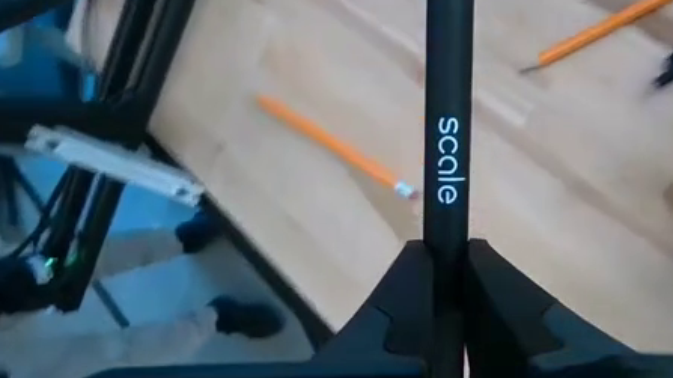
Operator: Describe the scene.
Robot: A black gripper marked "scale" hangs over a light wooden tabletop with orange pencils on it. At the left, past the table's edge, there are dark frame bars and a person's legs in dark shoes.
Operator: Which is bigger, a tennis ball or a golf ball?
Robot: A tennis ball.
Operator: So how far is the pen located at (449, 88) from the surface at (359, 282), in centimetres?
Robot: 32.4cm.
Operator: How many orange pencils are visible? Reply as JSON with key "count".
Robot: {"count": 2}
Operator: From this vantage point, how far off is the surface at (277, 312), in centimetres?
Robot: 163.5cm.
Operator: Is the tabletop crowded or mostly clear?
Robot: The visible tabletop is mostly clear.
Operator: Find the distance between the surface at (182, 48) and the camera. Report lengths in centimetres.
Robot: 51.0cm.
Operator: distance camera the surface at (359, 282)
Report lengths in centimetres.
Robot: 40.3cm.
